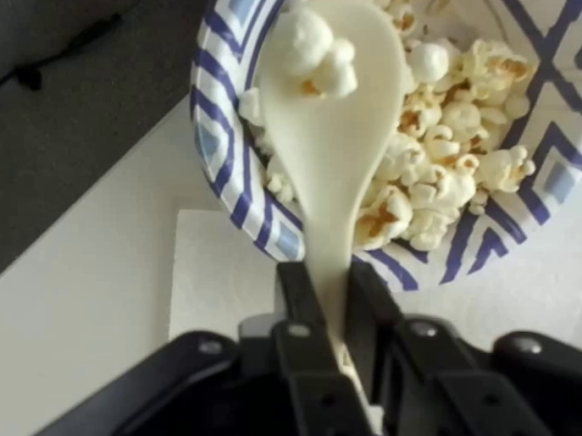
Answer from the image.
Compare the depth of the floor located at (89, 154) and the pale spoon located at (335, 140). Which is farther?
The floor sits farther back.
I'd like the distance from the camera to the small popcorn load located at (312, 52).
Maybe 16.1 cm.
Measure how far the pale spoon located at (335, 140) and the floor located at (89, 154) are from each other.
approx 95.6 cm
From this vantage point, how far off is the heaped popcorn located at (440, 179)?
I'd say 23.4 cm.
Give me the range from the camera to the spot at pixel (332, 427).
Approximately 9.2 cm.
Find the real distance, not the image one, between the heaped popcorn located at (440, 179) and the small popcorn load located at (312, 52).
About 9.2 cm apart.
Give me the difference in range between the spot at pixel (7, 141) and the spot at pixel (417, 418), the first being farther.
Close to 89.7 cm.
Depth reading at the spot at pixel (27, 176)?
Estimated at 103.9 cm.
